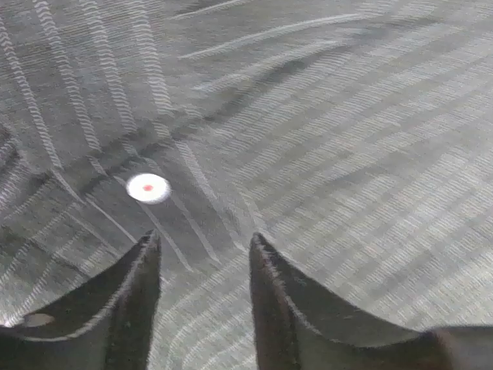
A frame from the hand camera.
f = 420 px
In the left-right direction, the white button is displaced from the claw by 0.021 m to the left.
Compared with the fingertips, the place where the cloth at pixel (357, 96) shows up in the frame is higher.
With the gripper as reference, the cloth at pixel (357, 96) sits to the right.
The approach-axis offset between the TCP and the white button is 0.017 m.
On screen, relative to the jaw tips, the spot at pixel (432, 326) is lower.
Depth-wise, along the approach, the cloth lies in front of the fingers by 0.041 m.
